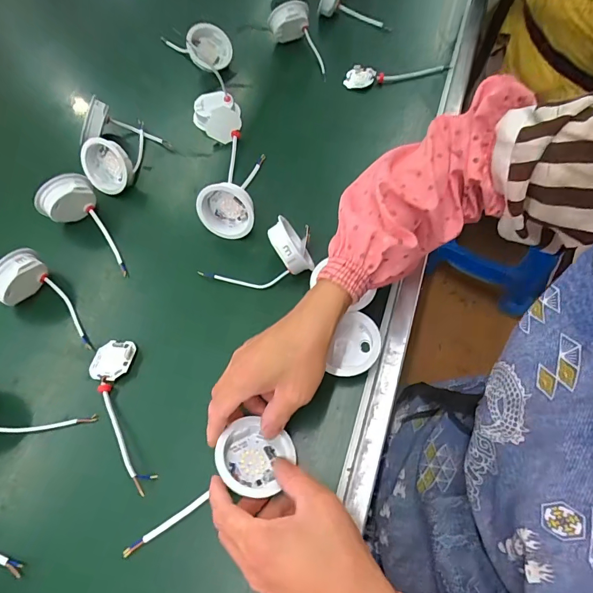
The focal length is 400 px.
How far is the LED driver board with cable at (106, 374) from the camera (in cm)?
41.5
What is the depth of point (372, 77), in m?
0.62
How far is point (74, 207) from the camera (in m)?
0.47
